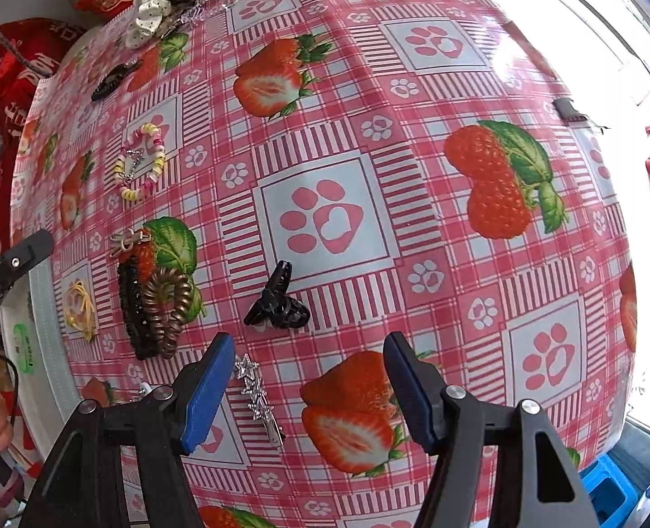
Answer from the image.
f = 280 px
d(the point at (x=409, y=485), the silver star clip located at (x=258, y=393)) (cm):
12.2
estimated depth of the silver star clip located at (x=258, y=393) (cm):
15.2
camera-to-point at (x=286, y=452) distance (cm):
15.4
